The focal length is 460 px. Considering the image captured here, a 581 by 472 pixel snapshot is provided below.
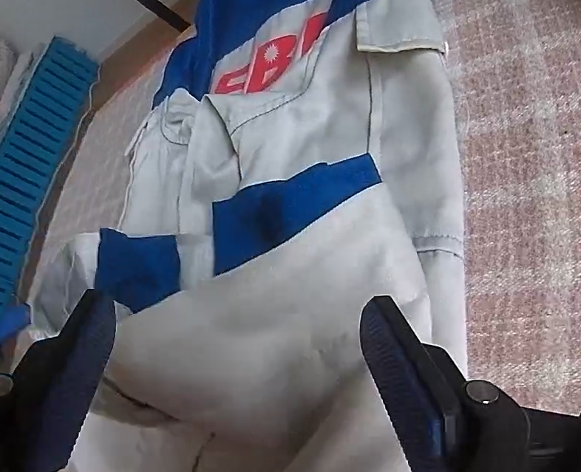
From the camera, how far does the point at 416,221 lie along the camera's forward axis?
20.3cm

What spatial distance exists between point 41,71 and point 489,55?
86.67 inches

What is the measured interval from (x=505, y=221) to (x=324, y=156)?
109 mm

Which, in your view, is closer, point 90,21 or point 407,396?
point 407,396

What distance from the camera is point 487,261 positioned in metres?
0.190

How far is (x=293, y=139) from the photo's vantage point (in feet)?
0.869

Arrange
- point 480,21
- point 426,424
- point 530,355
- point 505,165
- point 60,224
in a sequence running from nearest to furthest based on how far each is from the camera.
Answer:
point 426,424
point 530,355
point 505,165
point 480,21
point 60,224

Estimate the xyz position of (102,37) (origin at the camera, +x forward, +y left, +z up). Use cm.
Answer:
(187.8, 88.8, 94.0)

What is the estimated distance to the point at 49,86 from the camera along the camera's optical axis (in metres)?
1.878

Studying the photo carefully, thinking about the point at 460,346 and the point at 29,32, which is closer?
the point at 460,346

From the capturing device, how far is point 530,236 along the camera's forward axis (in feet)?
0.586

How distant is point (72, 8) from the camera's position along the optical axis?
1698 millimetres

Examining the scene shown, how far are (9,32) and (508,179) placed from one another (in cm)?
247.0

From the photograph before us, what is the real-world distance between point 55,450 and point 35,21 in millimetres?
2335

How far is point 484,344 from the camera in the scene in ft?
0.582

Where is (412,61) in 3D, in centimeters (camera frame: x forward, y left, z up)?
(22.5, -6.8, 9.1)

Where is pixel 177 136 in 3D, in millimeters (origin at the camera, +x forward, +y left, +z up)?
(348, 90, 79)

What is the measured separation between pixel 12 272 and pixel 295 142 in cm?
187.6

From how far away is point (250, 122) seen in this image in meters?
0.270

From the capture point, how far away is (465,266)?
0.646 ft

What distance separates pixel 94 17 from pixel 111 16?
91 millimetres

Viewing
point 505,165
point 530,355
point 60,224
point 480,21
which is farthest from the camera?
point 60,224

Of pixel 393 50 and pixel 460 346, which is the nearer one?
pixel 460 346
